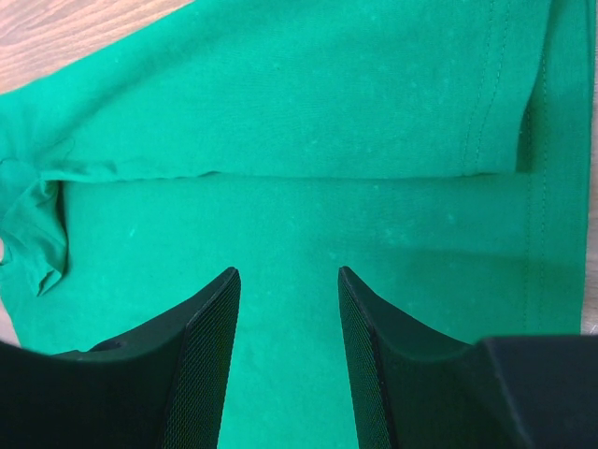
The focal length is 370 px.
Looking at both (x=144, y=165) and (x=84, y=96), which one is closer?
(x=144, y=165)

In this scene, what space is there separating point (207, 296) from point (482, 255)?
122 millimetres

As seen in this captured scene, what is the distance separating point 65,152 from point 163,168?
138 millimetres

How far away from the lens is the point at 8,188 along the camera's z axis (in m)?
0.420

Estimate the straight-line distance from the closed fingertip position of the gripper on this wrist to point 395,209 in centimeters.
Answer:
6.8

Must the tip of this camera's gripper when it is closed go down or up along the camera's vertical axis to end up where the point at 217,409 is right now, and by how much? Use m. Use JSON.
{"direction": "down", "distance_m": 0.035}

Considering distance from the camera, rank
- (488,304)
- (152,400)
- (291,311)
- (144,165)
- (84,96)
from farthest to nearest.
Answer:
(84,96) → (144,165) → (291,311) → (488,304) → (152,400)

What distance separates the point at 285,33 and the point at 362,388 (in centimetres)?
18.3

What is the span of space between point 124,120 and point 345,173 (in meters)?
0.191

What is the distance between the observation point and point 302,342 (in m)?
0.226

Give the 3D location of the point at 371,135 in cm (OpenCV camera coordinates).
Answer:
(3.5, -4.5, 18.2)

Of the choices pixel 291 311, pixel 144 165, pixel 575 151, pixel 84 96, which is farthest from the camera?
pixel 84 96

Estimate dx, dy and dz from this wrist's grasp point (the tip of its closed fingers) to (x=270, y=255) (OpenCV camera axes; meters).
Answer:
(-0.014, -0.002, 0.080)

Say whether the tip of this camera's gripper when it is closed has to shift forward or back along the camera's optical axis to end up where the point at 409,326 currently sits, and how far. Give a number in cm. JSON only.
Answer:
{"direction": "back", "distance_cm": 6.3}

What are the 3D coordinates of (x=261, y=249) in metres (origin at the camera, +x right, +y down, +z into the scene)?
(-0.025, 0.014, 0.232)

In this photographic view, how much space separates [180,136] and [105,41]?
0.119 metres

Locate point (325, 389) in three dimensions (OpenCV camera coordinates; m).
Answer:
(0.015, 0.098, 0.222)

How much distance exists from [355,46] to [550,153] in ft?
0.329

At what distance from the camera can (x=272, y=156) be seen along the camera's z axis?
0.707 feet

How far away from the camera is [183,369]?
0.081 metres

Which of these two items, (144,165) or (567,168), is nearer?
(567,168)

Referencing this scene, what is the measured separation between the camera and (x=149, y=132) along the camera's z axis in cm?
27.0

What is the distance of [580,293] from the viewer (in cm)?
14.7

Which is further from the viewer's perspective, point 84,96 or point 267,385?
point 84,96

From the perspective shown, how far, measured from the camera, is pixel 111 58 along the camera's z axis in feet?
0.924

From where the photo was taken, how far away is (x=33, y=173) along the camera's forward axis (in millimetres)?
382

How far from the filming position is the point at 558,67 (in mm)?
140
